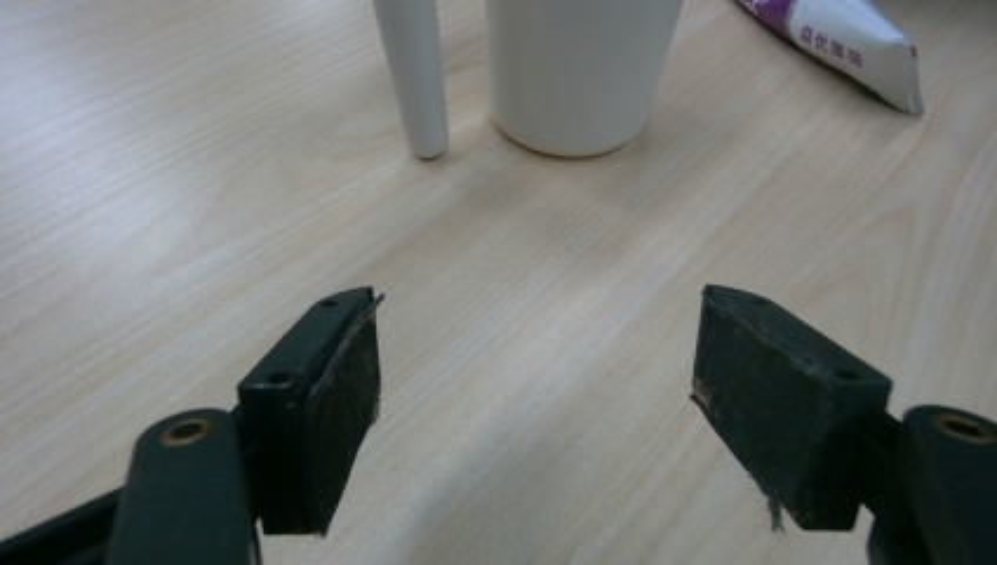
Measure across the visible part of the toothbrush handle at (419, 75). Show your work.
True size ≈ 1.8 cm
Opposite edges: (393, 82), (441, 71)
Size in the image = √((441 − 393)² + (82 − 71)²) = 49 px
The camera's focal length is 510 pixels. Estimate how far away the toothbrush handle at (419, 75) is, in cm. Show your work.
Distance from the camera = focal length × true size ÷ size in the image = 510 × 1.8 ÷ 49 = 18.7 cm
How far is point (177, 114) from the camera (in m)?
0.236
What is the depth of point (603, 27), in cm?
16.7
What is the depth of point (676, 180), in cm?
20.5
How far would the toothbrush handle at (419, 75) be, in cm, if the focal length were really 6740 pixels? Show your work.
Distance from the camera = focal length × true size ÷ size in the image = 6740 × 1.8 ÷ 49 = 247.6 cm
